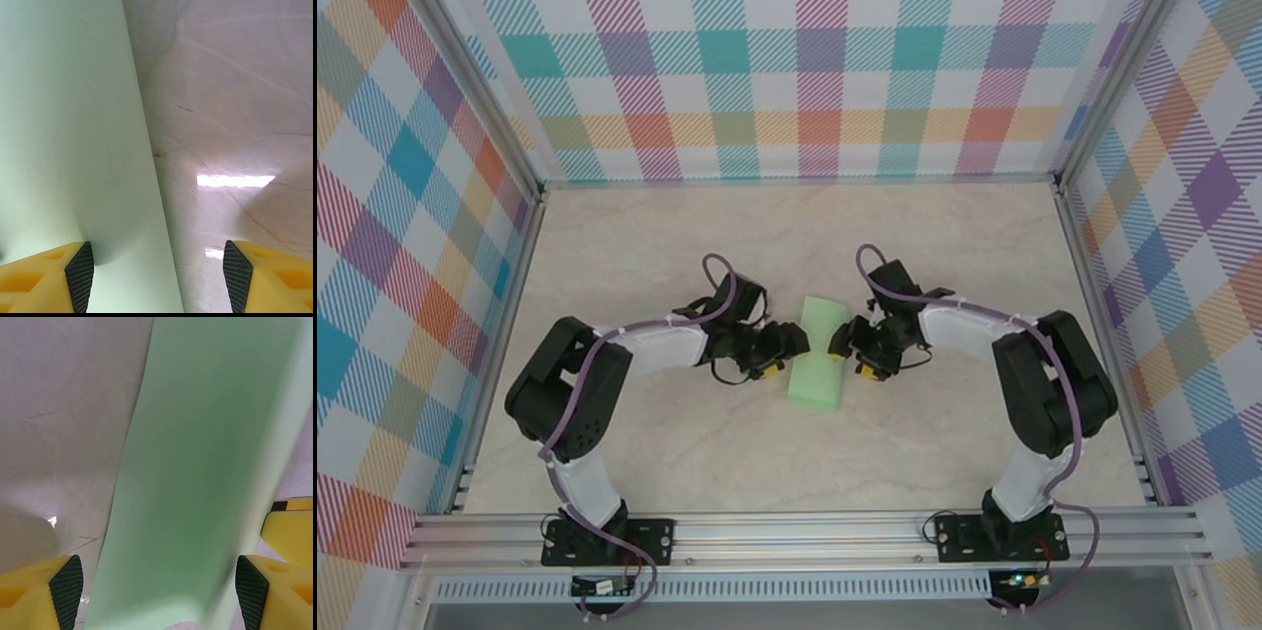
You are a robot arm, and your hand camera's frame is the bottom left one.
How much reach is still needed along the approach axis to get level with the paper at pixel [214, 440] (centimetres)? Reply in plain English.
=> In the gripper's forward direction, the gap from the tips to the paper at pixel [214, 440] measures 6.1 centimetres.
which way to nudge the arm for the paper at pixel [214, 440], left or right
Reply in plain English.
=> In the photo, the paper at pixel [214, 440] is found to the right of the gripper.
